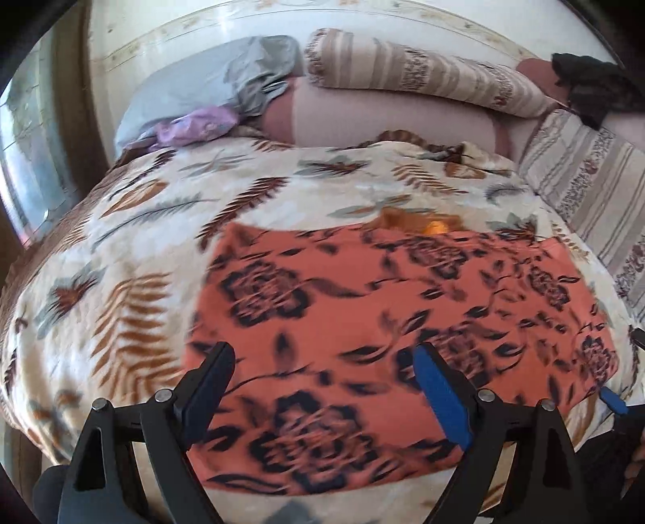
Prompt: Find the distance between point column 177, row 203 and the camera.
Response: Point column 177, row 203 has a depth from the camera of 35.3 centimeters.

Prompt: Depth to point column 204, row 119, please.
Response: The distance from the camera to point column 204, row 119 is 48.7 centimeters.

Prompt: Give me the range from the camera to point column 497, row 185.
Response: Along the camera's viewing axis, point column 497, row 185 is 49.0 centimeters out.

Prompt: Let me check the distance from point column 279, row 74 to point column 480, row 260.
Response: The straight-line distance between point column 279, row 74 and point column 480, row 260 is 73.2 centimeters.

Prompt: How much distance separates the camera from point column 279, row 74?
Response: The estimated depth of point column 279, row 74 from the camera is 55.5 centimeters.

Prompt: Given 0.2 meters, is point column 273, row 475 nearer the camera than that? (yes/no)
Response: yes

